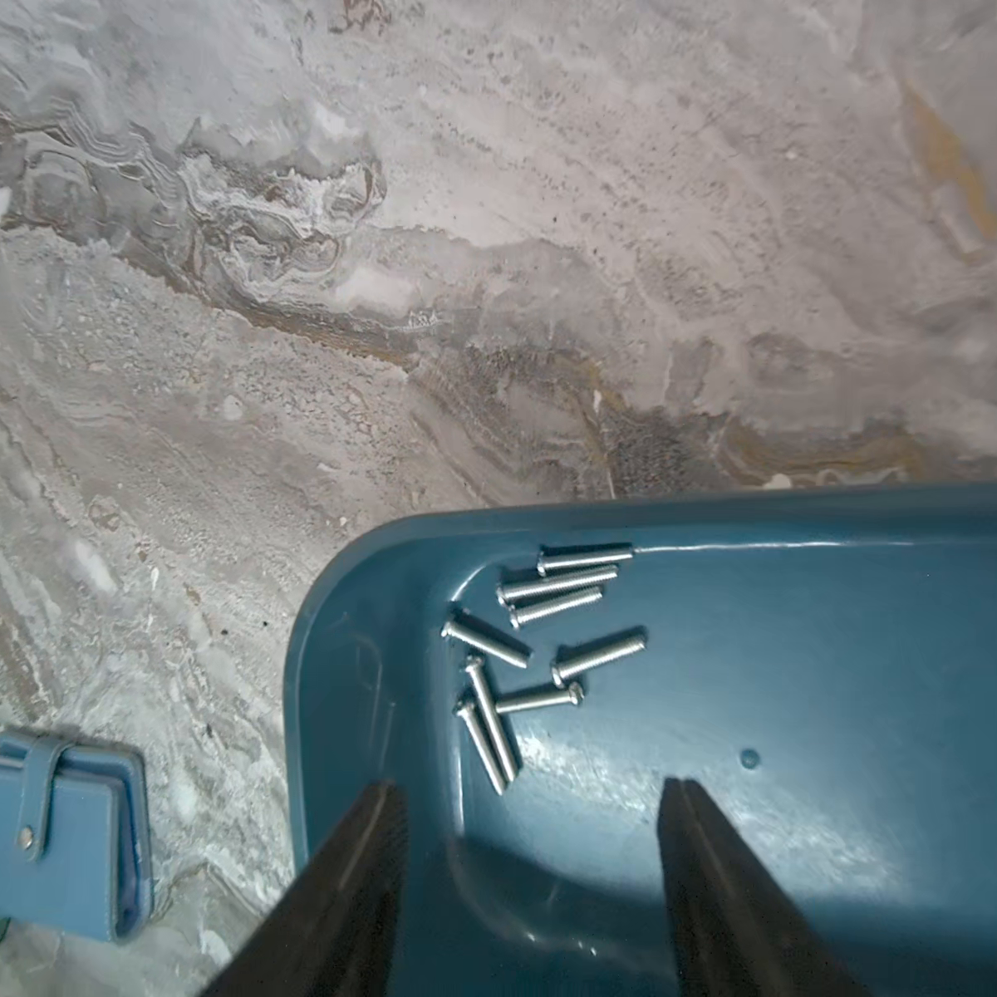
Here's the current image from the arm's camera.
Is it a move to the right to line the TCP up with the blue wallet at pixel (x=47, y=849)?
Nope
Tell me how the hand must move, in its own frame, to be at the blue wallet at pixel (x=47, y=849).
Left by 24.3 cm, down by 18.2 cm and forward by 10.8 cm
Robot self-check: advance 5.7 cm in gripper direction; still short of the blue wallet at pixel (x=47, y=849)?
Yep
